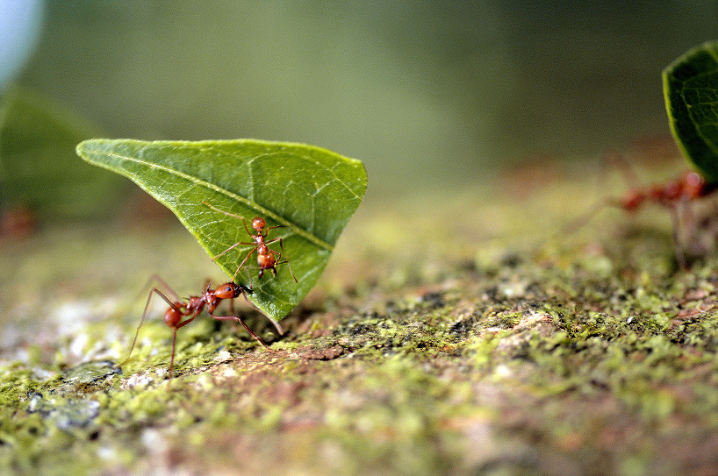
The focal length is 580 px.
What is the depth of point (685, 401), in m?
0.034
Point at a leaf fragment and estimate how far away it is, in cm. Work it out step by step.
Position in the image: (247, 194)
Edges: (80, 144), (338, 235)
Size in pixels = sqrt((338 - 80)^2 + (235 - 144)^2) = 274 px
Actual size: about 2.2 cm
Distance from the camera = focal length * actual size / size in pixels = 580 * 2.2 / 274 = 4.7 cm
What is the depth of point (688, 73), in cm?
4.2
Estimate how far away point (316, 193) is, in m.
0.048
